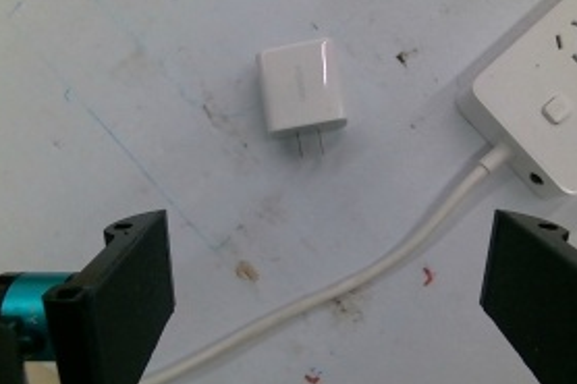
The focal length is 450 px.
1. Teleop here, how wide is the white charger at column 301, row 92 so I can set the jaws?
4.6 cm
